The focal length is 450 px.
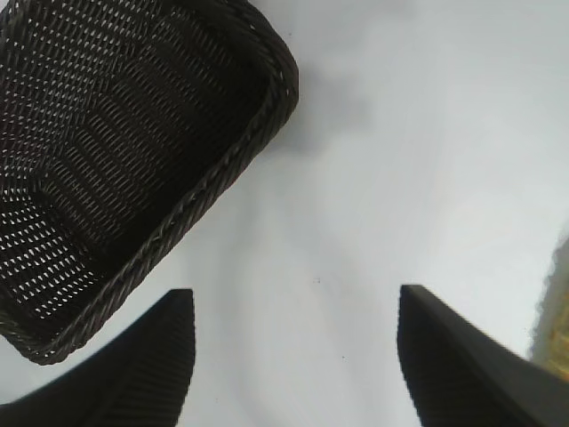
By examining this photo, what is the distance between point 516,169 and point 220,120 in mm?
227

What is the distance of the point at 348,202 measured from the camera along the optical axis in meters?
0.366

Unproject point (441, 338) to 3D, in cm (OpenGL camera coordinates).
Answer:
(3.1, -2.8, -9.4)

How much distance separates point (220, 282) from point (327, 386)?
0.125 m

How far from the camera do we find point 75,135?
1.302ft

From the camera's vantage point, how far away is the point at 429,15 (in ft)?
1.122

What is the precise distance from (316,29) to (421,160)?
0.131m

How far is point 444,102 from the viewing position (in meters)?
0.343

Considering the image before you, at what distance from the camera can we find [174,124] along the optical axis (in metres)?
0.379

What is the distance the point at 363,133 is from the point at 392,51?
0.065 metres

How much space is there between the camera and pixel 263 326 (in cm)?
39.1

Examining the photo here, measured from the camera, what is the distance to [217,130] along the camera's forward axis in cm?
36.9

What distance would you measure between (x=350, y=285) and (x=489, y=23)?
0.726ft

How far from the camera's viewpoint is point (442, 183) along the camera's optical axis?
34.7 cm

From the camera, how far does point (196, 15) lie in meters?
0.371

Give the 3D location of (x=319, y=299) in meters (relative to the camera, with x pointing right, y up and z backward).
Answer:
(0.027, -0.079, -0.377)

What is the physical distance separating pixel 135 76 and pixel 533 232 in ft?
1.104

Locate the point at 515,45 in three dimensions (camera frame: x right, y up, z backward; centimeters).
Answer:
(16.3, 11.3, -33.0)
